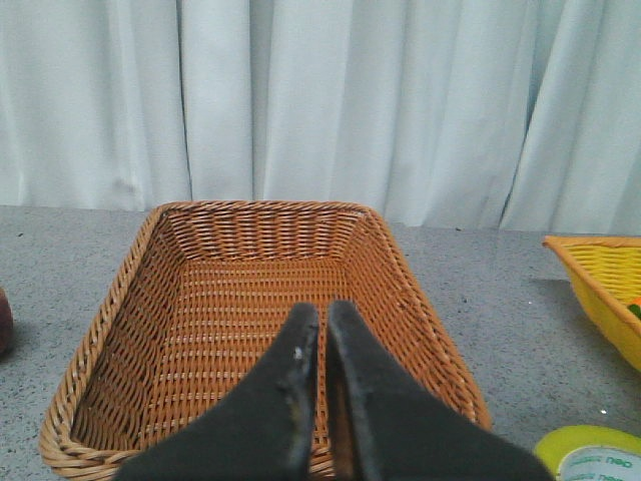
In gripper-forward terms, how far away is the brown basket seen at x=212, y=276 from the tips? 35.0 centimetres
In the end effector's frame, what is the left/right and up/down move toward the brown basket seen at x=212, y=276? 10.4 centimetres left; 15.5 centimetres down
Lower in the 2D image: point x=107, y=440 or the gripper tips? point x=107, y=440
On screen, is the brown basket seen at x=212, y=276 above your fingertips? yes
